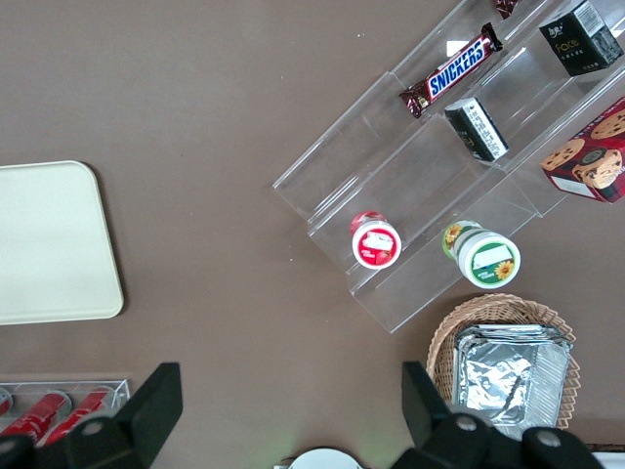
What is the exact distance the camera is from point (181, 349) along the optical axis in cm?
67.1

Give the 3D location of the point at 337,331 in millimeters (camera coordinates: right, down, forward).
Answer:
(32, 168, 651)

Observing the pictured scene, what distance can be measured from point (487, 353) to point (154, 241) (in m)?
0.55

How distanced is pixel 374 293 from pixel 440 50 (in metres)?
0.36

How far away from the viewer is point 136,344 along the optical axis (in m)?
0.67

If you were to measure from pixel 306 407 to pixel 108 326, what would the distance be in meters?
0.37

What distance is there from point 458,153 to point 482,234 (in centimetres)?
24.4

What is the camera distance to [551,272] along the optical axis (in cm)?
61.2

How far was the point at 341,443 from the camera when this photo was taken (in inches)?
27.83

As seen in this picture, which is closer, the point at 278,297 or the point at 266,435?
the point at 278,297

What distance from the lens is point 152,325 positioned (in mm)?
662

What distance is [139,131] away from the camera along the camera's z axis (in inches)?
22.73

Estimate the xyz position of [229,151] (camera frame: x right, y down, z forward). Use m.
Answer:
(-0.134, -0.119, 0.580)

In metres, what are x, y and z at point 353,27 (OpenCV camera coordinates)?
(0.047, -0.278, 0.530)

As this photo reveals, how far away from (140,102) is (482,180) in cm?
49.3

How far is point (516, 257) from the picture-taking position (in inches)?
13.89

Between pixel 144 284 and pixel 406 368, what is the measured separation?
0.60 m

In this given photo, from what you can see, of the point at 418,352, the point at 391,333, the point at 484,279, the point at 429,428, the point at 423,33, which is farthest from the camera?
the point at 418,352

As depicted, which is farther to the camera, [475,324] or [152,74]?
[475,324]

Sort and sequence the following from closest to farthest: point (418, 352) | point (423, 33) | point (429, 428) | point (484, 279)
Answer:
1. point (429, 428)
2. point (484, 279)
3. point (423, 33)
4. point (418, 352)

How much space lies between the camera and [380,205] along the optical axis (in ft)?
1.95

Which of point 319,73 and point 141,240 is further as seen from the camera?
point 141,240

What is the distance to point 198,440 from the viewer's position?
71.8cm
